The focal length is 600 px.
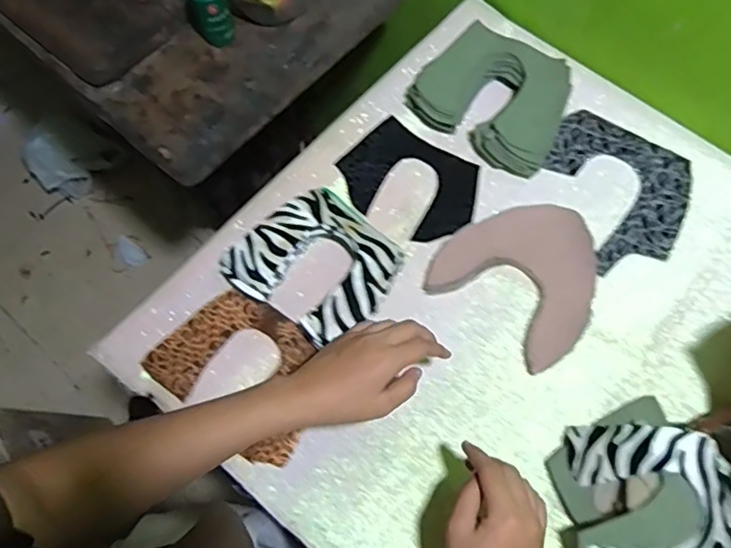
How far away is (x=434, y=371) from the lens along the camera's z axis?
0.589 m

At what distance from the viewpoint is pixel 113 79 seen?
0.739 m

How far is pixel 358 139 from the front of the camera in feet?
2.206

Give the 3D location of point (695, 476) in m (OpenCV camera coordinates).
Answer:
(0.279, 0.171, 0.490)

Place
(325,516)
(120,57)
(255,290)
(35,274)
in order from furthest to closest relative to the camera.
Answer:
1. (35,274)
2. (120,57)
3. (255,290)
4. (325,516)

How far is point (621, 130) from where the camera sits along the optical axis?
0.667 metres

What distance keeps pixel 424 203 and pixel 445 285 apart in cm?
9.9

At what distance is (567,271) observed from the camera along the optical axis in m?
0.611

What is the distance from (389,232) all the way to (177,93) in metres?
0.316

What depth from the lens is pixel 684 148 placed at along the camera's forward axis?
652 millimetres

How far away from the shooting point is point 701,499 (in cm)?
48.3

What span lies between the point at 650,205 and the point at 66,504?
597 mm

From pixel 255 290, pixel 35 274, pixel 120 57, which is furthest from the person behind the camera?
pixel 35 274

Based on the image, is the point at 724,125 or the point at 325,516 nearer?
the point at 325,516

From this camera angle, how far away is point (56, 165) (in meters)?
1.418

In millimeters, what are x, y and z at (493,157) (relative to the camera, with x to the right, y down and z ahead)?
(143, -130, 658)

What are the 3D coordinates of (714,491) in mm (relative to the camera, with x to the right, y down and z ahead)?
(291, 181, 483)

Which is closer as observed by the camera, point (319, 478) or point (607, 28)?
point (319, 478)

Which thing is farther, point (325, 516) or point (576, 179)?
point (576, 179)

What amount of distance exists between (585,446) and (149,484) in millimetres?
366

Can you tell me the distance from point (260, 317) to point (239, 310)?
0.077ft

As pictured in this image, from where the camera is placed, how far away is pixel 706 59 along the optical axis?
0.597 m

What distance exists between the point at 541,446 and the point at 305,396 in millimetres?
239
